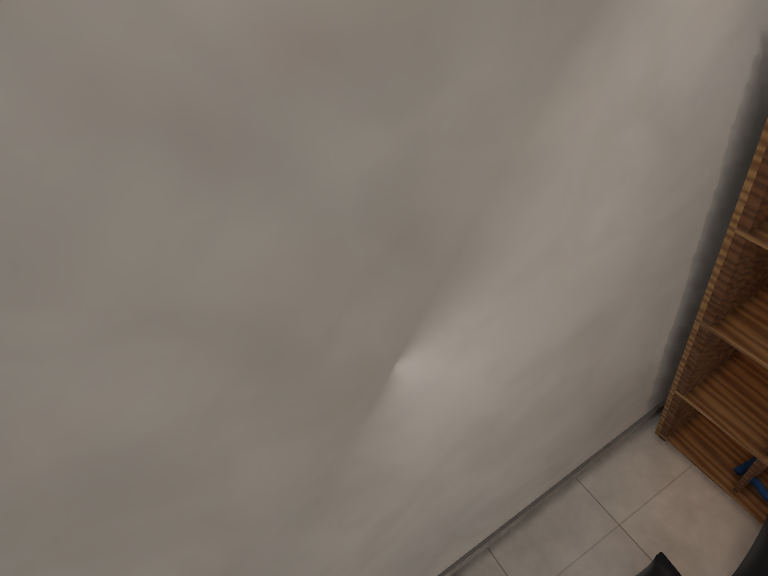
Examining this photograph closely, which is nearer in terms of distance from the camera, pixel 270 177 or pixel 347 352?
pixel 270 177

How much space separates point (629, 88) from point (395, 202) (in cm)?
59.6

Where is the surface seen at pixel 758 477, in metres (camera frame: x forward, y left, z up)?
(2.432, -1.820, -0.921)

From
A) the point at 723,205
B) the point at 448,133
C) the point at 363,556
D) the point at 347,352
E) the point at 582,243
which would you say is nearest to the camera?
the point at 448,133

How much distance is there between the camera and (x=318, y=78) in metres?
0.717

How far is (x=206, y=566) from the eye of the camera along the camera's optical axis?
132.9 centimetres

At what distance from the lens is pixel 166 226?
729 mm

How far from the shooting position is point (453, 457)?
1743 millimetres

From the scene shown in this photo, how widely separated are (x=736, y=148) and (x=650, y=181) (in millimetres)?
382

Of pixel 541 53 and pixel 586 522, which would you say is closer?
pixel 541 53

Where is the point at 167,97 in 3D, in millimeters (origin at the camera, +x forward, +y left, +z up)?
(632, 273, 241)

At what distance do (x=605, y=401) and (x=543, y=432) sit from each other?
0.391 meters

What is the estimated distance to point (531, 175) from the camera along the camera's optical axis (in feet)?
3.547

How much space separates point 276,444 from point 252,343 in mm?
345

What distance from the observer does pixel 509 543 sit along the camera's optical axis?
8.427ft

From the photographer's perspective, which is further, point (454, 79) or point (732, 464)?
point (732, 464)

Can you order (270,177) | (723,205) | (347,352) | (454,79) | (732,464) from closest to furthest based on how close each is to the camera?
(270,177), (454,79), (347,352), (723,205), (732,464)

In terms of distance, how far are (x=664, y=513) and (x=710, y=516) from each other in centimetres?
20.0

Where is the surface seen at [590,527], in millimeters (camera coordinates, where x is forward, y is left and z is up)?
(2524, -1041, -1208)

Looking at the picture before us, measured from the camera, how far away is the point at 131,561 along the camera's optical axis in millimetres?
1150

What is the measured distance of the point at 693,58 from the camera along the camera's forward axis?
3.717 feet

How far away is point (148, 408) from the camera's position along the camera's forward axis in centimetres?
91.1

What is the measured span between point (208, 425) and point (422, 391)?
1.917 feet
